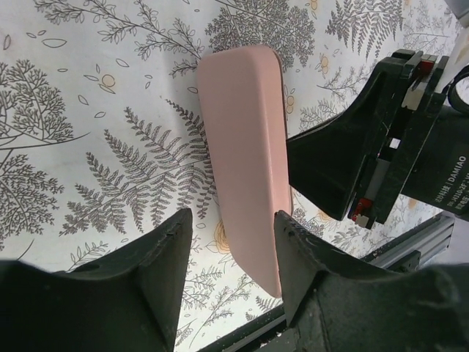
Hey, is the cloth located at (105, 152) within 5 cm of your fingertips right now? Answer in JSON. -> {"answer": false}
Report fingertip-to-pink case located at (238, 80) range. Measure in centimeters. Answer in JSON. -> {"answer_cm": 7.1}
